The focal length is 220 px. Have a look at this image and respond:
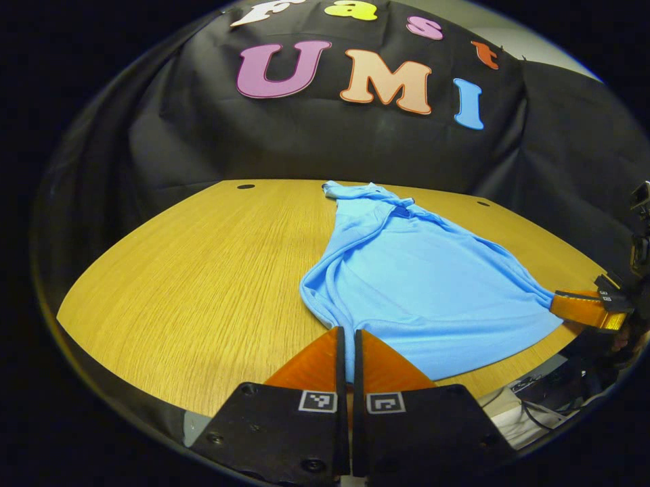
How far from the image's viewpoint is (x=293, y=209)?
428mm

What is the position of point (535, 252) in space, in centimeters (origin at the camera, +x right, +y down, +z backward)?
(43.4, 1.8, -28.9)

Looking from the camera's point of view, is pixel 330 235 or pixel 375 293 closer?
pixel 375 293

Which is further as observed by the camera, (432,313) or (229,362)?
(432,313)

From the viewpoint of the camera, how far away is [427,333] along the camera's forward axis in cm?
14.7

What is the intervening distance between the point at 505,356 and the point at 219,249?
1.144 ft

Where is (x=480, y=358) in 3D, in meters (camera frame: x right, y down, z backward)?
(0.122, 0.107, -0.117)

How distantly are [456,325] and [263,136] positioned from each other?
2.507 ft

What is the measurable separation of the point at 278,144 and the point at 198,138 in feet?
1.034

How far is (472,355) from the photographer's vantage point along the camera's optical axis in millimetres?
122

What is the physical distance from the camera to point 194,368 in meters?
0.113

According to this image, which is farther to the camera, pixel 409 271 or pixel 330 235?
pixel 330 235

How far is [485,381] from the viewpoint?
97mm

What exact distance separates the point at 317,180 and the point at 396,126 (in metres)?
0.347

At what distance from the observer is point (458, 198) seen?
63.2 centimetres

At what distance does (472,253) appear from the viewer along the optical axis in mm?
274

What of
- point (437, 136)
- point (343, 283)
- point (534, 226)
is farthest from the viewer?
point (437, 136)

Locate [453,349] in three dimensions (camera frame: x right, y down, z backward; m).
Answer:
(0.100, 0.097, -0.131)

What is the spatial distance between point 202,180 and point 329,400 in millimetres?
835

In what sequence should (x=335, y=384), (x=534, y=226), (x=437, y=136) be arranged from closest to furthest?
(x=335, y=384) < (x=534, y=226) < (x=437, y=136)

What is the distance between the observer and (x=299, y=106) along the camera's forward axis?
583 millimetres

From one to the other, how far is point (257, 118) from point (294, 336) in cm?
74.6

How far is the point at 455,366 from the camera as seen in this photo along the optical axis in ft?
0.382
